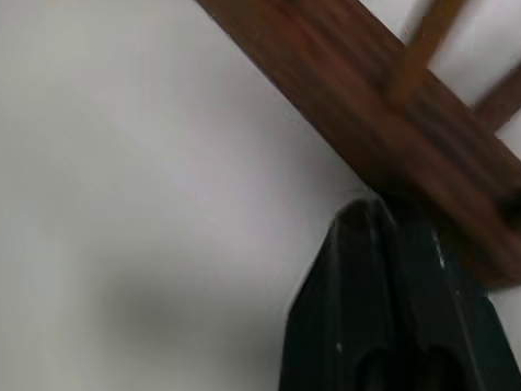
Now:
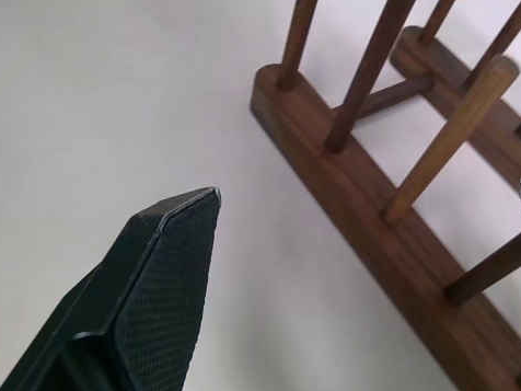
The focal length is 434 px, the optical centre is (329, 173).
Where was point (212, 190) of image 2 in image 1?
on the gripper
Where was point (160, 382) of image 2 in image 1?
on the gripper
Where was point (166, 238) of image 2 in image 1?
on the gripper
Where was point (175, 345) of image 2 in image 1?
on the gripper
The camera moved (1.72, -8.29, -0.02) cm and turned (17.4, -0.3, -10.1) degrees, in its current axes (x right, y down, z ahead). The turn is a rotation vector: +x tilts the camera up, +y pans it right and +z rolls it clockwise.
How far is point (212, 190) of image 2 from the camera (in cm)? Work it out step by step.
In image 1: it moves with the camera, so can't triangulate
Depth ≈ 9.8 cm
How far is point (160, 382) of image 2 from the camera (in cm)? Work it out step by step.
In image 1: it moves with the camera, so can't triangulate
Depth ≈ 6.8 cm
